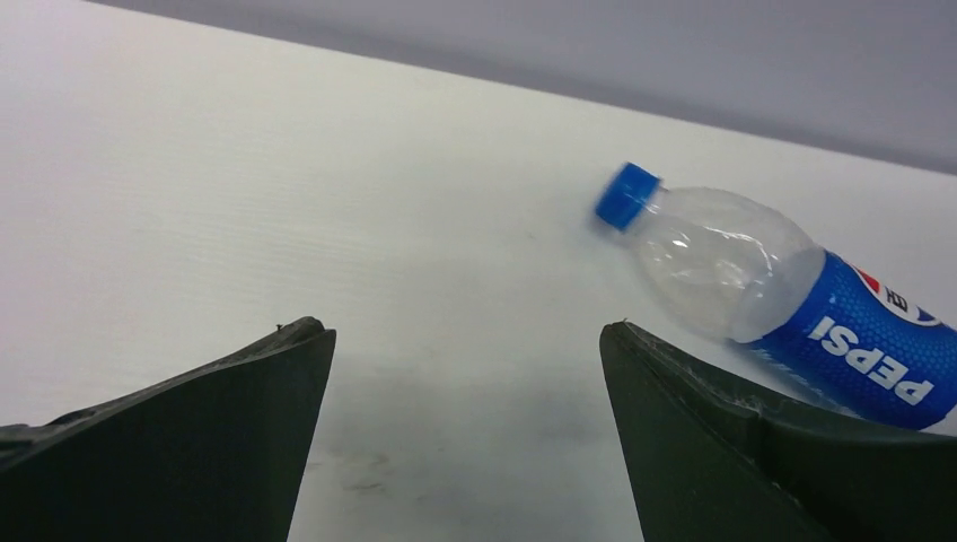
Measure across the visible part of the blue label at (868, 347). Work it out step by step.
True size ≈ 5.2 cm
Edge pixels: (836, 400), (901, 296)
Size in the image = √((901 - 836)² + (400 - 296)²) = 123 px
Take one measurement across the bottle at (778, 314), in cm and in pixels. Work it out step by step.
True size ≈ 5.5 cm
Edge pixels: (757, 354), (816, 245)
Size in the image = √((816 - 757)² + (354 - 245)²) = 124 px
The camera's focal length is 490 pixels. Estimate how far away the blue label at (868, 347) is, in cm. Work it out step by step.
Distance = focal length · true size / size in the image = 490 · 5.2 / 123 = 20.7 cm
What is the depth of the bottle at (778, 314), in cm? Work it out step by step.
Distance = focal length · true size / size in the image = 490 · 5.5 / 124 = 21.7 cm
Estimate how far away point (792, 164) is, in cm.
30.0
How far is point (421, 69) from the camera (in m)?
0.264
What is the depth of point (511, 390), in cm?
21.8
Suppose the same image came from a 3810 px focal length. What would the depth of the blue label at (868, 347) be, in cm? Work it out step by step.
Distance = focal length · true size / size in the image = 3810 · 5.2 / 123 = 161.1 cm
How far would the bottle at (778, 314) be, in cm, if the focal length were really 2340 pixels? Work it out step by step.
Distance = focal length · true size / size in the image = 2340 · 5.5 / 124 = 103.8 cm
